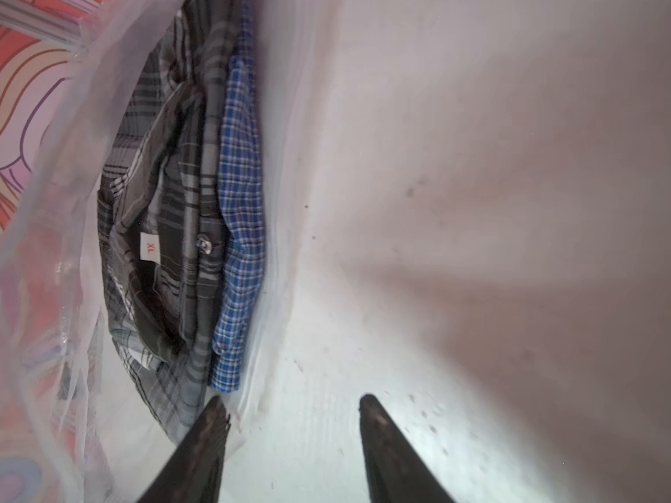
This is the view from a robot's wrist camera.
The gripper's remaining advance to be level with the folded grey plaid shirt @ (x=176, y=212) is 12 centimeters.
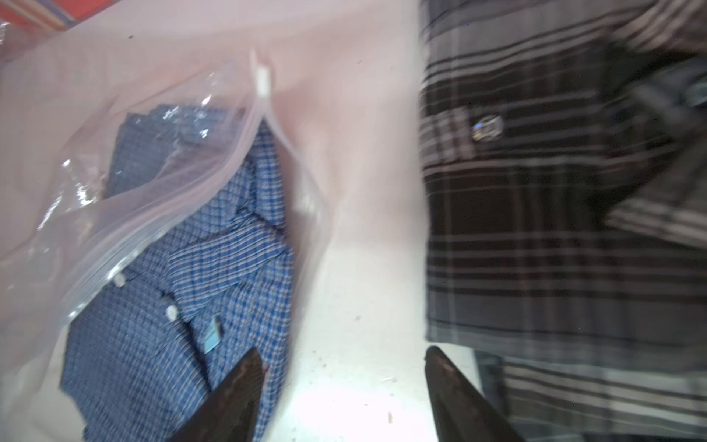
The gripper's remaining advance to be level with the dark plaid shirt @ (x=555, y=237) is 5 centimeters.
